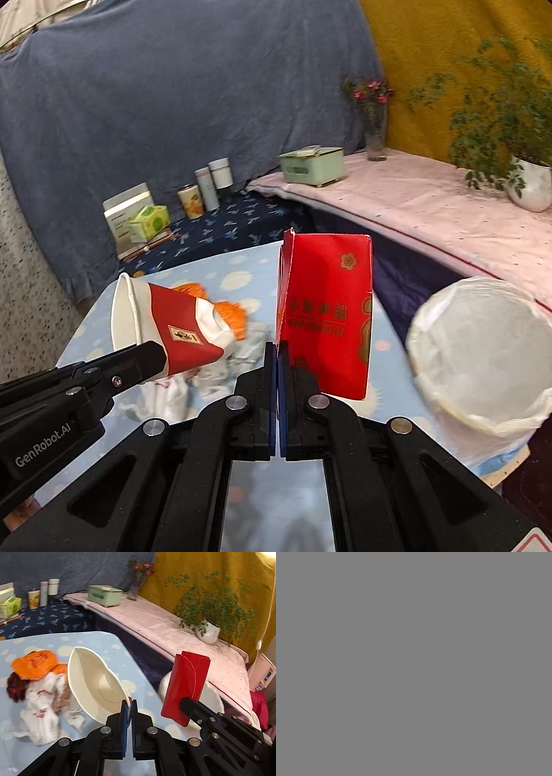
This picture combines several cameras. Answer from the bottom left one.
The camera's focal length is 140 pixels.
The real-world distance between the orange wrapper at (35, 664) and the pink-covered shelf at (151, 624) is approximately 62.2 centimeters.
As for the orange wrapper at (35, 664) and the potted plant at (208, 631), the farther away is the potted plant.
Given the squashed paper cup at (96, 684) and the flower vase at (136, 585), the farther one from the lens is the flower vase.
Depth-wise, the green box at (105, 595) exceeds the dark red scrap at (15, 686) by 49.1 centimeters.
